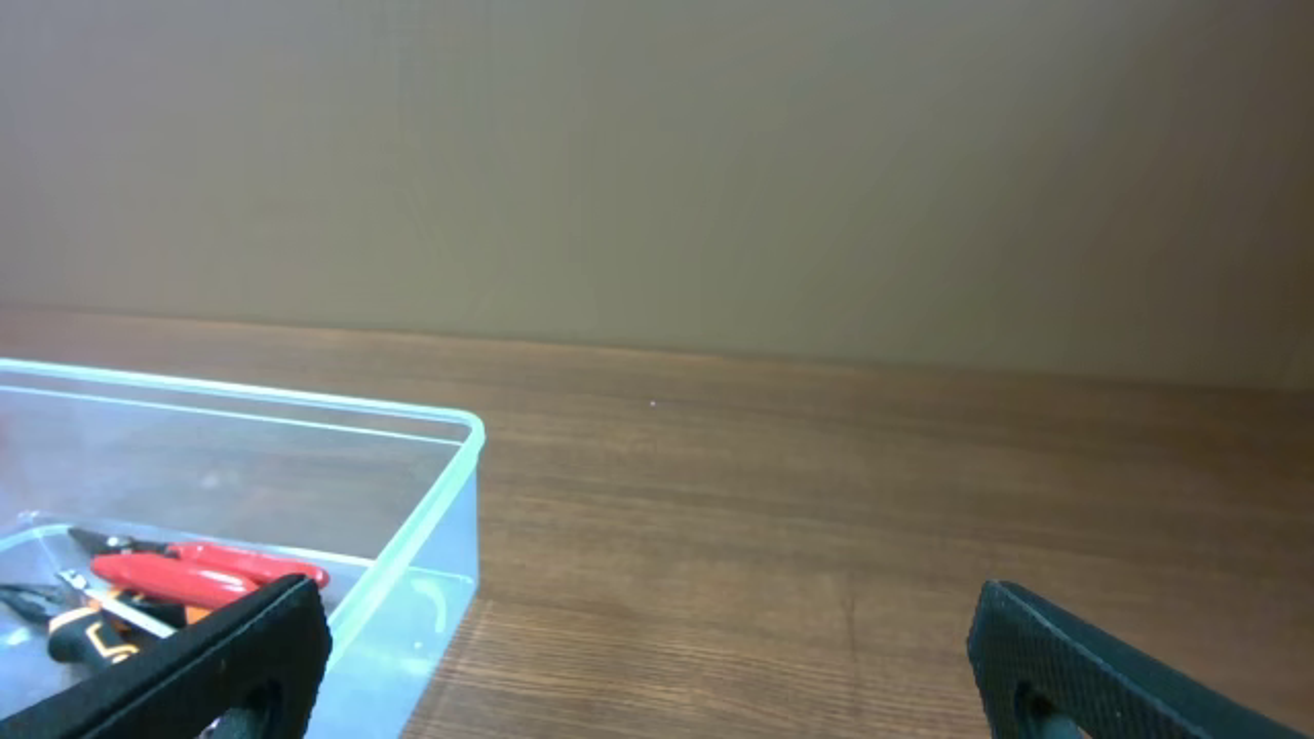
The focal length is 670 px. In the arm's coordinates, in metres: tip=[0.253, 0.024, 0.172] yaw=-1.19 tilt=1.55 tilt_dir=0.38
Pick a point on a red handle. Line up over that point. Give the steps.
Red handle: pixel (239, 561)
Spot straight below the gripper: below the image
Error right in the image ≈ -0.209 m
Error up in the image ≈ 0.189 m
Image right, in the arm's axes = (cos(yaw), sin(yaw)) = (cos(-1.19), sin(-1.19)) = (0.372, -0.928)
Image up, in the arm's axes = (-sin(yaw), cos(yaw)) = (0.928, 0.372)
Move = error right · image right + error up · image up = -0.209 · (0.372, -0.928) + 0.189 · (0.928, 0.372) = (0.098, 0.264) m
Goal = tip + move = (0.253, 0.024) + (0.098, 0.264) = (0.351, 0.288) m
Distance to move = √(0.098² + 0.264²) = 0.282 m
Already lined up (within 0.02 m)? 0.282 ≥ 0.02, so no
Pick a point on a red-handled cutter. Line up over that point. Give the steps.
Red-handled cutter: pixel (194, 573)
Spot straight below the gripper: below the image
Error right in the image ≈ -0.214 m
Error up in the image ≈ 0.166 m
Image right, in the arm's axes = (cos(yaw), sin(yaw)) = (cos(-1.19), sin(-1.19)) = (0.372, -0.928)
Image up, in the arm's axes = (-sin(yaw), cos(yaw)) = (0.928, 0.372)
Move = error right · image right + error up · image up = -0.214 · (0.372, -0.928) + 0.166 · (0.928, 0.372) = (0.074, 0.260) m
Goal = tip + move = (0.253, 0.024) + (0.074, 0.260) = (0.327, 0.284) m
Distance to move = √(0.074² + 0.260²) = 0.270 m
Already lined up (within 0.02 m)? 0.270 ≥ 0.02, so no
